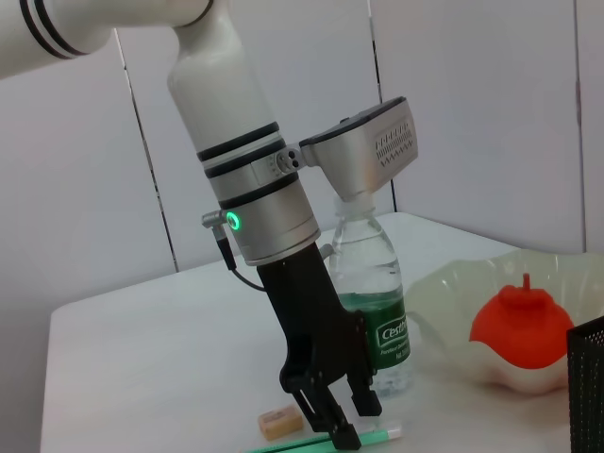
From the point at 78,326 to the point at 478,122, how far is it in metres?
0.605

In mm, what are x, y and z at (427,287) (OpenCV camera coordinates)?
(118, 59, 567)

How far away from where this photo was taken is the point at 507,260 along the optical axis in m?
0.599

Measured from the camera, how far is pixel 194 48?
0.349 m

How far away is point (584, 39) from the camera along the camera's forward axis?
608 mm

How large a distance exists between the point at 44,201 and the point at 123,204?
108 millimetres

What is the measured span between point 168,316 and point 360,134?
0.475m

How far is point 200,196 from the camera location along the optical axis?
3.016ft

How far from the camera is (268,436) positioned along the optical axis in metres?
0.456

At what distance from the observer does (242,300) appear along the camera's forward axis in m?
0.753

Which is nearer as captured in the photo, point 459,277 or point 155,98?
point 459,277

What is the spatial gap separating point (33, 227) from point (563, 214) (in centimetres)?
72.4

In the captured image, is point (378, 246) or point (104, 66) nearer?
point (378, 246)

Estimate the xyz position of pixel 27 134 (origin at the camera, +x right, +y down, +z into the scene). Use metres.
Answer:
(-0.396, -0.132, 0.815)

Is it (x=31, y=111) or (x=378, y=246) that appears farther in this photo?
(x=31, y=111)

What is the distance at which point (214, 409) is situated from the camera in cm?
51.4

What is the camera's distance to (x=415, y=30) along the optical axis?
2.826 ft
